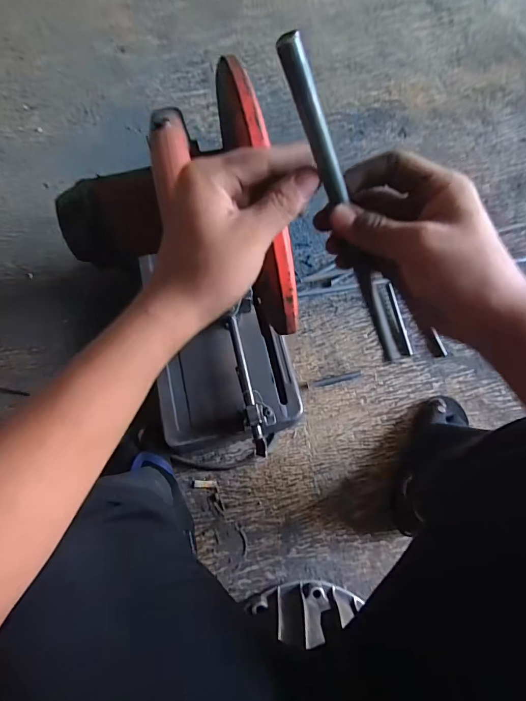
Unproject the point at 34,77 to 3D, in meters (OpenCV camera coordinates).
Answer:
(-0.586, -0.701, 1.004)

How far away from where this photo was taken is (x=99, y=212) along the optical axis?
48.4 centimetres

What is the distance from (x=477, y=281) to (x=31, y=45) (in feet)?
4.380

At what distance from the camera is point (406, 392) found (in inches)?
31.26

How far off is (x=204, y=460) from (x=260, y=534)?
0.167m

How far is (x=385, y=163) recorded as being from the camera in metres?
0.233

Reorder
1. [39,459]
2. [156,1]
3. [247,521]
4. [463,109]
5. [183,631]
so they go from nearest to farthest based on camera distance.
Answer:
[39,459]
[183,631]
[247,521]
[463,109]
[156,1]

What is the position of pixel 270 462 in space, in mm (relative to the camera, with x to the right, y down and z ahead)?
(15, 212, 743)

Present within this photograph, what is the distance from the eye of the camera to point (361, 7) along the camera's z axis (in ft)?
3.661

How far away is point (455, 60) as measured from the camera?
1.062 meters

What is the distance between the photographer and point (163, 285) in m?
0.217

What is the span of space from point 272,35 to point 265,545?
4.173ft

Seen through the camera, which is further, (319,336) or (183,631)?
(319,336)

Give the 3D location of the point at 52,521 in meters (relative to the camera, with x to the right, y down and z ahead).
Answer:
(-0.117, 0.095, 0.218)

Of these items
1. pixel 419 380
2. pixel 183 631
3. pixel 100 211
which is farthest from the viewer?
pixel 419 380

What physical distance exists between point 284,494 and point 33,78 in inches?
46.70

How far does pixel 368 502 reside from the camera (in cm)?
72.6

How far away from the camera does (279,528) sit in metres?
0.710

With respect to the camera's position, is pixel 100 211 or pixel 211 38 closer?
pixel 100 211

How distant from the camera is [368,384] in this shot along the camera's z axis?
0.789 m

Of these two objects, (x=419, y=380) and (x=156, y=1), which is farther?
(x=156, y=1)

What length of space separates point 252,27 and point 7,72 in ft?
2.163

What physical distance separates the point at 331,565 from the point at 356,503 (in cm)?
11.5
